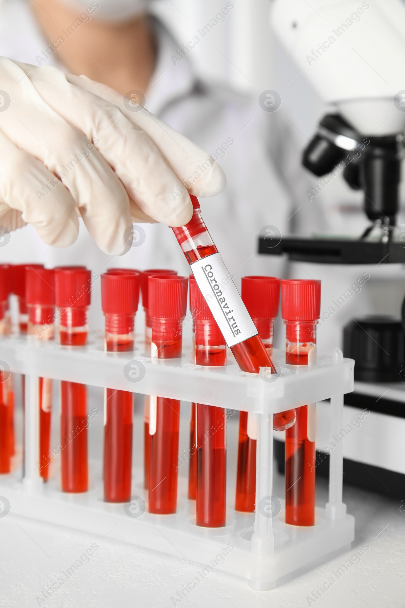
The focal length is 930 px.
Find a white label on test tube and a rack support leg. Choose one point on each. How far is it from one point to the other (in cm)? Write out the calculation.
White label on test tube: at (223, 299), depth ≈ 37.2 cm
Rack support leg: at (263, 503), depth ≈ 36.1 cm
Difference in the image plane ≈ 8.0 cm
Depth difference = 37.2 - 36.1 = 1.1 cm
Total distance = √(difference in the image plane² + depth difference²) = √(8.0² + 1.1²) = 8.1 cm
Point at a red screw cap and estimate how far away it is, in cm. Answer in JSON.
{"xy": [120, 292], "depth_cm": 40.4}
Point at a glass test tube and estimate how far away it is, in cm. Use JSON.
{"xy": [297, 433], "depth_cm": 38.8}
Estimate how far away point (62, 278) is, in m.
0.418
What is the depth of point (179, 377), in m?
0.379
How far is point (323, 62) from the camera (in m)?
0.462
